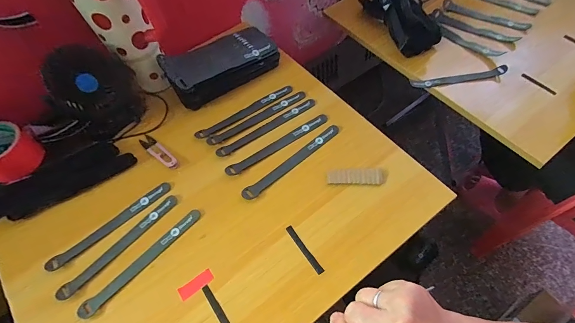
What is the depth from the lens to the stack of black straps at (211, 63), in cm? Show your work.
Opposite edges: (171, 87), (268, 35)
True size across the line of sight ≈ 20.5 cm
Size in pixels = √((268 - 171)² + (87 - 35)²) = 110 px
Focal length ≈ 300 px
Distance from the camera = focal length × true size / size in pixels = 300 × 20.5 / 110 = 55.9 cm
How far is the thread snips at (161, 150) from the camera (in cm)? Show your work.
Opposite edges: (140, 138), (178, 167)
True size across the line of sight ≈ 8.2 cm
Size in pixels = √((178 - 140)² + (167 - 138)²) = 48 px
Distance from the camera = focal length × true size / size in pixels = 300 × 8.2 / 48 = 51.2 cm
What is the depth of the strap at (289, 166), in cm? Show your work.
Opposite edges: (244, 198), (339, 128)
True size across the line of sight ≈ 19.4 cm
Size in pixels = √((339 - 244)² + (198 - 128)²) = 118 px
Distance from the camera = focal length × true size / size in pixels = 300 × 19.4 / 118 = 49.3 cm
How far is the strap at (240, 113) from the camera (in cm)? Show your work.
Opposite edges: (196, 138), (292, 87)
True size across the line of sight ≈ 19.9 cm
Size in pixels = √((292 - 196)² + (138 - 87)²) = 109 px
Distance from the camera = focal length × true size / size in pixels = 300 × 19.9 / 109 = 54.8 cm
